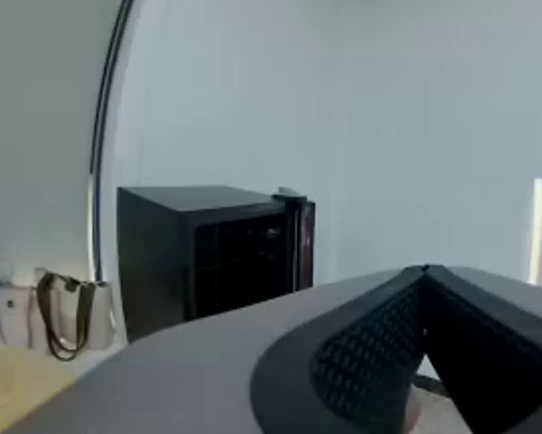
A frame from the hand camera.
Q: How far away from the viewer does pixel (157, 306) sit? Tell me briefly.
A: The distance between the lens and pixel (157, 306) is 32.9 inches.
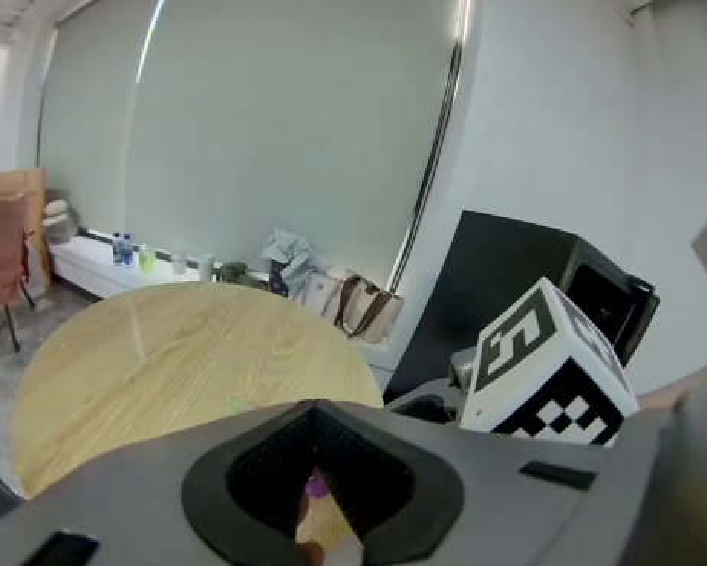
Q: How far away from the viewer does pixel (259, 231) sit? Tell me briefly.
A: The distance between the lens and pixel (259, 231) is 42.4 inches.
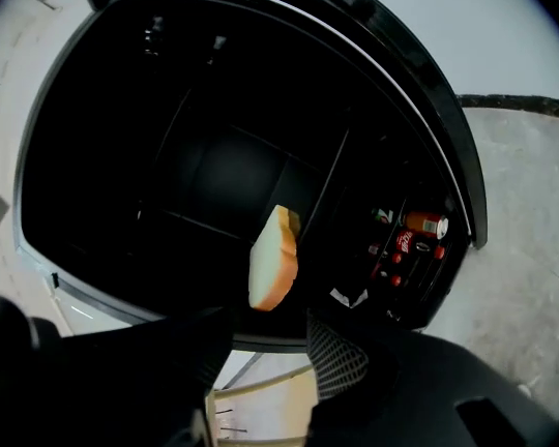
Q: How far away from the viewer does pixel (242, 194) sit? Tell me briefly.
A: The distance between the lens and pixel (242, 194) is 16.1 inches.
